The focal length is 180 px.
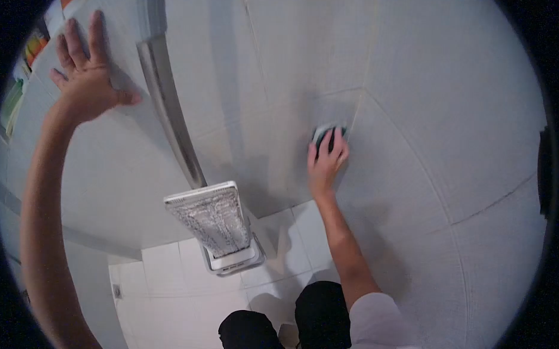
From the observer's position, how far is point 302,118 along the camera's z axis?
33.4 centimetres

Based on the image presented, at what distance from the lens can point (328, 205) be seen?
40.3 centimetres

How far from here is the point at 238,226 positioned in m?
0.31

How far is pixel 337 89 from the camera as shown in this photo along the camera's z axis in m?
0.29

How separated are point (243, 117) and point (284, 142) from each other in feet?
0.40

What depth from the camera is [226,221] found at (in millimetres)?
281

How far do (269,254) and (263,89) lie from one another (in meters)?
0.67

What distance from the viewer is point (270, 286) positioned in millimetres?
662

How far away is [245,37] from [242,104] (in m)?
0.11

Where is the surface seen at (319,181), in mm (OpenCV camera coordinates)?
(89, 16, 400)

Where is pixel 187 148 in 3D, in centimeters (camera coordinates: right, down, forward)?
(-9.2, -2.6, 16.6)

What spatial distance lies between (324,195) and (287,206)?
0.41 meters

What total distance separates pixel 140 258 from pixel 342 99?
1.20 metres

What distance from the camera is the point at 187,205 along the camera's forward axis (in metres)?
0.20

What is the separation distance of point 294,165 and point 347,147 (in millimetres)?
158

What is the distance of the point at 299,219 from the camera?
785 millimetres

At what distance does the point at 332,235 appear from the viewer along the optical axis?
15.08 inches

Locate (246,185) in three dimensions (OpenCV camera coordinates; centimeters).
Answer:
(-8.8, 2.9, 48.2)
